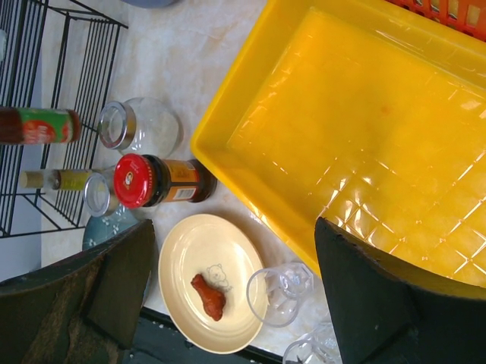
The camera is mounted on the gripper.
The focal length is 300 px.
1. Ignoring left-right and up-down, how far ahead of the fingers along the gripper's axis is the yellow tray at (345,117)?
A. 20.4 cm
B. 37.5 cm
A.
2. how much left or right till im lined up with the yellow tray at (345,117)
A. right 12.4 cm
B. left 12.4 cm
A.
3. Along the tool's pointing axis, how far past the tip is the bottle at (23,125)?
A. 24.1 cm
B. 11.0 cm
A.
